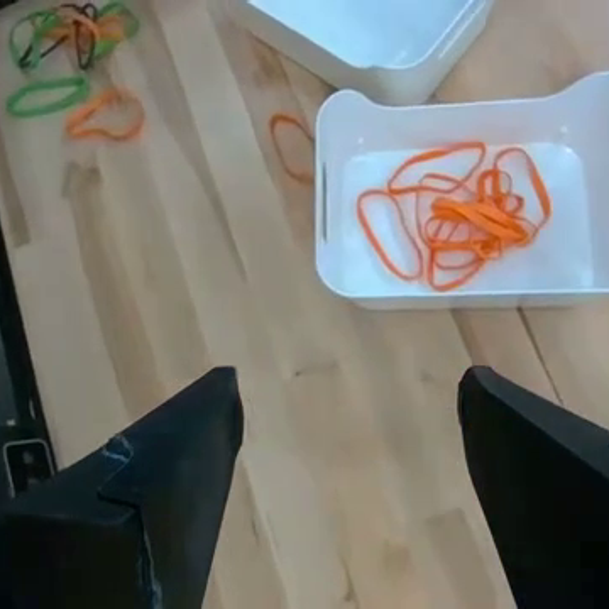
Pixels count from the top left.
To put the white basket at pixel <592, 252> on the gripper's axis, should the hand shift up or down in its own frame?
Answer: Down.
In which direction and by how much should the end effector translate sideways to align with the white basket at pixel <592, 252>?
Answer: Right: 19.2 centimetres.
